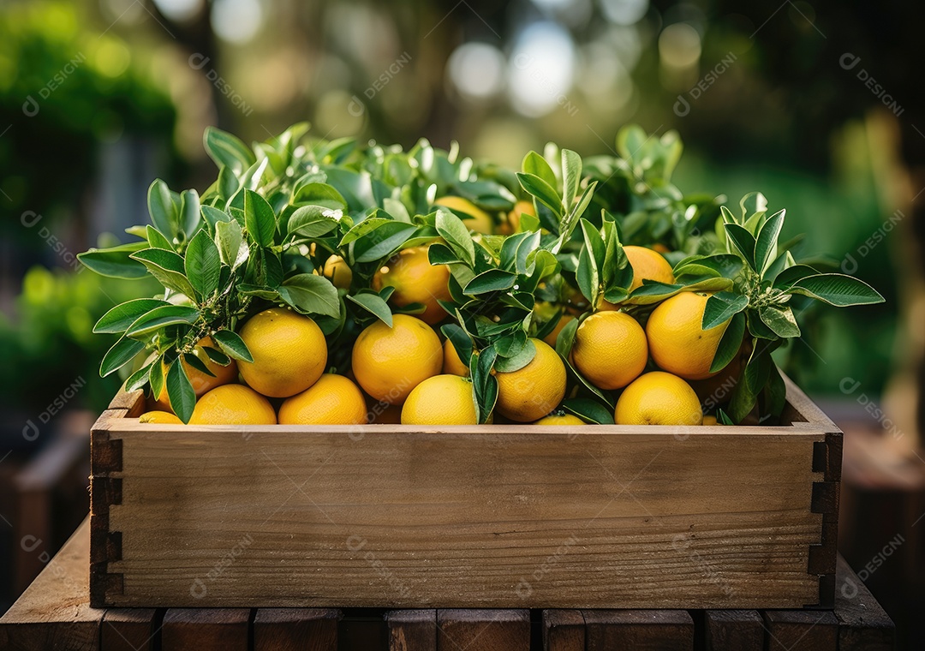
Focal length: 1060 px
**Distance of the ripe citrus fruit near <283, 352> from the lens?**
735 millimetres.

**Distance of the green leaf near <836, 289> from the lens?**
736 millimetres.

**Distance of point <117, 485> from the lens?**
709 millimetres.

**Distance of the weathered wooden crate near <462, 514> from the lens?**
716 millimetres.

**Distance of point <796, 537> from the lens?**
724 millimetres.

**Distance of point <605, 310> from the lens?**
796 millimetres.

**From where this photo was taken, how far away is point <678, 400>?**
748 millimetres.

